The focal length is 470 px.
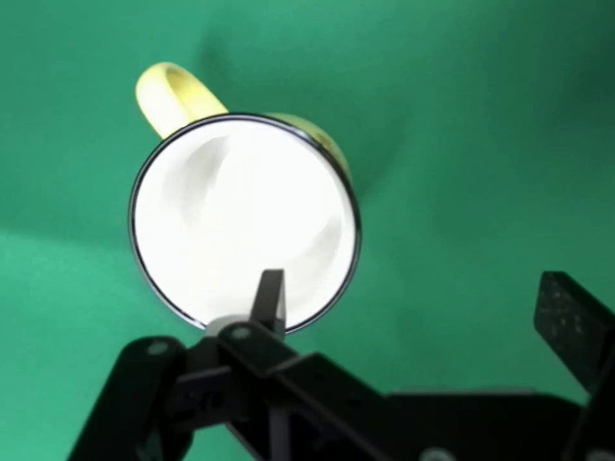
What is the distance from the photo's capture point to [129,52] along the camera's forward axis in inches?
10.09

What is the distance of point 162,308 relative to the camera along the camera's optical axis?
303 mm

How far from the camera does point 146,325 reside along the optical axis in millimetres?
309

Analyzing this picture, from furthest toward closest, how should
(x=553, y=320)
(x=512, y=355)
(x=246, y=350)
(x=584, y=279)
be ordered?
1. (x=512, y=355)
2. (x=584, y=279)
3. (x=553, y=320)
4. (x=246, y=350)

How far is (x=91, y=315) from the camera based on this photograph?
311 mm

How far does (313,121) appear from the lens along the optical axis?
25.6cm

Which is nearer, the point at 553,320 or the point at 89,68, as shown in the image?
the point at 553,320

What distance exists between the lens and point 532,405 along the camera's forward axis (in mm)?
91

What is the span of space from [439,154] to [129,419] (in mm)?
211

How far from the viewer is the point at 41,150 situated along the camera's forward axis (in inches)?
11.00

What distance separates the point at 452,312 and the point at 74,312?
9.50 inches

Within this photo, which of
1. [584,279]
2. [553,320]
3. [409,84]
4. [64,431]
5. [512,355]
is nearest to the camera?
[553,320]

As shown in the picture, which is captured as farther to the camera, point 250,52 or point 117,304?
point 117,304

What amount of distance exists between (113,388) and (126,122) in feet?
0.68

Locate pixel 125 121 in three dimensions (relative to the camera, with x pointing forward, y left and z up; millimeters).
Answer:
(268, 102, 61)

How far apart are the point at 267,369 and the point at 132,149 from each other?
0.697ft

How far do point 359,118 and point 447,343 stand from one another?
14.8 cm

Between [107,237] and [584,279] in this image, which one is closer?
[584,279]

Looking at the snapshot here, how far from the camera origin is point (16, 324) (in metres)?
0.32

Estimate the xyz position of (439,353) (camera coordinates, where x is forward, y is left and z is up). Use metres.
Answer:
(0.292, -0.083, -0.078)

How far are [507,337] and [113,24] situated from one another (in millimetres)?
286

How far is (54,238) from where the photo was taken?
29.6cm

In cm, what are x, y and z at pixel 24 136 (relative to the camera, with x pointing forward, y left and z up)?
(27.8, 16.2, 5.4)
